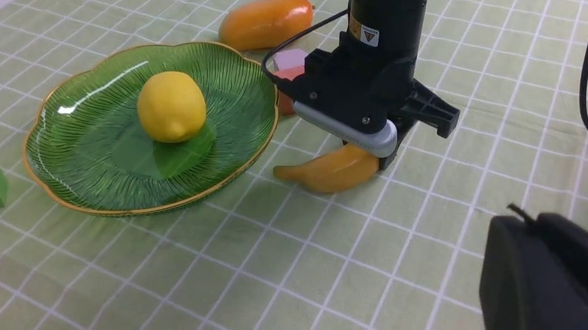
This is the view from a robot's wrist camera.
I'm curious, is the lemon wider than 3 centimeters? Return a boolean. True
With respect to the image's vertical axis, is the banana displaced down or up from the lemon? down
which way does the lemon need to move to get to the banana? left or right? right
